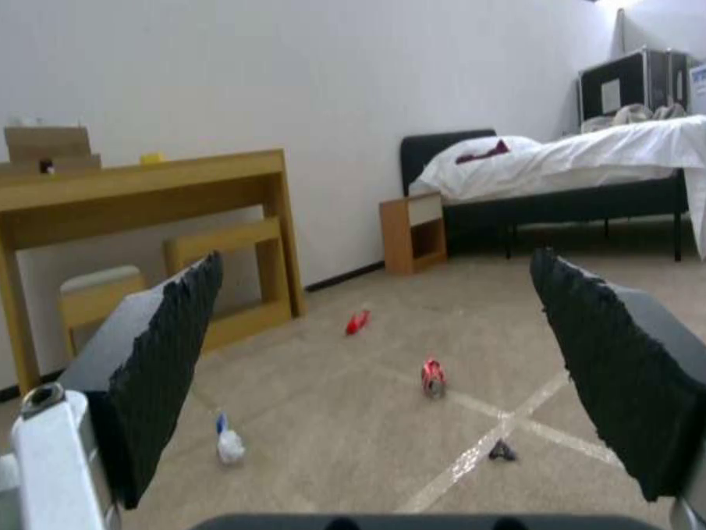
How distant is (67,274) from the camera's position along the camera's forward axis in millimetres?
2036

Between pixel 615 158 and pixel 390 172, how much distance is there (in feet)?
5.637

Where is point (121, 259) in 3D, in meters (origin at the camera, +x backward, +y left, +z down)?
(-2.180, 1.346, -0.025)

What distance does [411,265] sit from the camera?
286.3 cm

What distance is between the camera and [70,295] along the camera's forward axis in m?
1.681

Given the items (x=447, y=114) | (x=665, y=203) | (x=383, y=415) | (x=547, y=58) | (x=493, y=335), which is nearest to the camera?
(x=383, y=415)

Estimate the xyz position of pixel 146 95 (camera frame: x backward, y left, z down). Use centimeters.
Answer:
(-232.0, 127.6, -78.6)

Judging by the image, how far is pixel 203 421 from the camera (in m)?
1.310

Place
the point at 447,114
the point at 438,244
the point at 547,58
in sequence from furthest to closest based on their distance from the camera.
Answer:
1. the point at 547,58
2. the point at 447,114
3. the point at 438,244

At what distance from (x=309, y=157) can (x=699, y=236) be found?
2.351 meters

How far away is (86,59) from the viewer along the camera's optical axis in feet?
7.057

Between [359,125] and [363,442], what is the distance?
2.513m

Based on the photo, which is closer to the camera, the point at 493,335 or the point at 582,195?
the point at 493,335

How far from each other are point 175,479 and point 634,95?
5982 millimetres

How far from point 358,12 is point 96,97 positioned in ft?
6.691

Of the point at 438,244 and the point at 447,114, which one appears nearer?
the point at 438,244

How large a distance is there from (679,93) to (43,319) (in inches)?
285.12

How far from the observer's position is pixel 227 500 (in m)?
0.917

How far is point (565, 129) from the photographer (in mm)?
5047

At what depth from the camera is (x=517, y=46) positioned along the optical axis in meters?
4.438

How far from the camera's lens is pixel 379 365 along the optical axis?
1.483 metres

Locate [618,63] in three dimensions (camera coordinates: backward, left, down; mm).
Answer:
(-4966, -3469, -1975)
